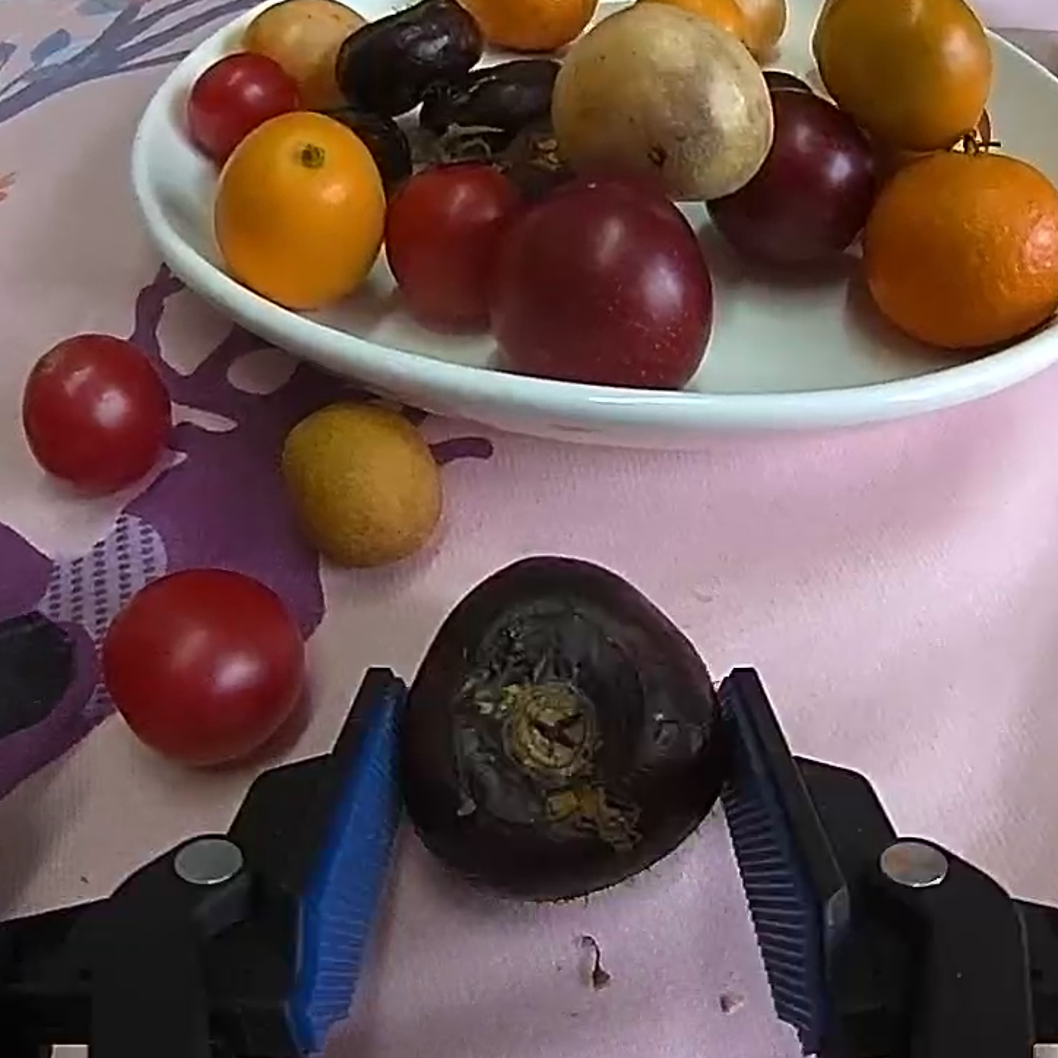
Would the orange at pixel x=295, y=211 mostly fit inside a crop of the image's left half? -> Yes.
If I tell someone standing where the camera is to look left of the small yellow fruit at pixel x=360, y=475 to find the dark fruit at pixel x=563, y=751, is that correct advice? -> No.
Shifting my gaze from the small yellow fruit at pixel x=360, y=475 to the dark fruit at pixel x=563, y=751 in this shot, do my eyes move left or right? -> Right.
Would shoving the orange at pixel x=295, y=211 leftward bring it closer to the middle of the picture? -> No.
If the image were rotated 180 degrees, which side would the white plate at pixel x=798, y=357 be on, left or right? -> Left.
